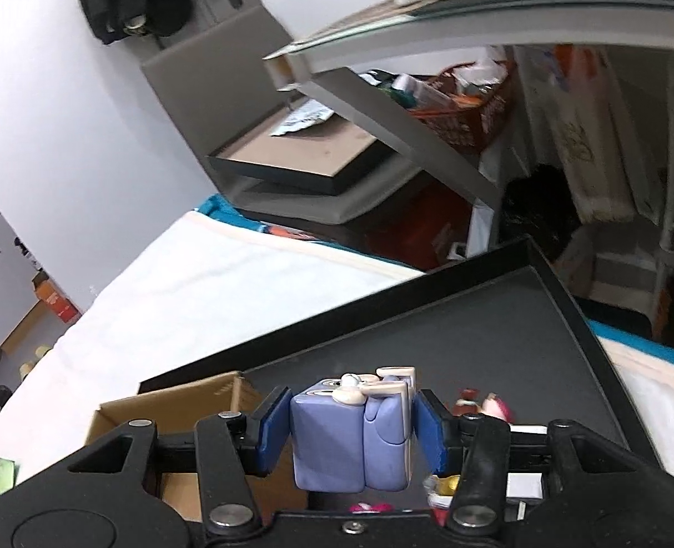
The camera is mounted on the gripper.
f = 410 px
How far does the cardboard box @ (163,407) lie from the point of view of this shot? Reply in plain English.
263 mm.
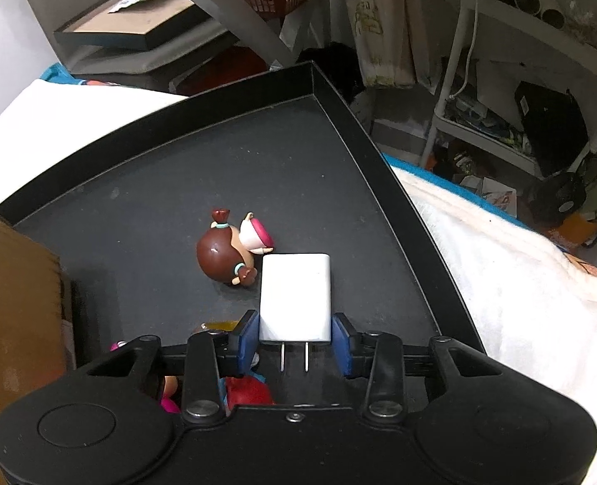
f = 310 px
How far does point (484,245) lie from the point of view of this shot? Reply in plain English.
167 mm.
